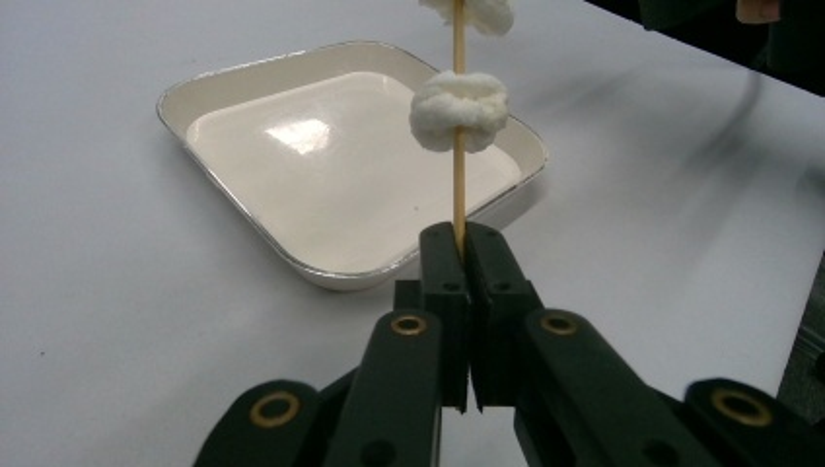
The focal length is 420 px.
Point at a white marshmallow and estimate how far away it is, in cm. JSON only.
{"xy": [460, 100], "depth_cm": 8.8}
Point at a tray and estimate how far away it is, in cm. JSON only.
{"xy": [290, 123], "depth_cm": 22.5}
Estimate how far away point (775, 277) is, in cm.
20.5
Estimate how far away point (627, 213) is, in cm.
22.2
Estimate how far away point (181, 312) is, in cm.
14.5
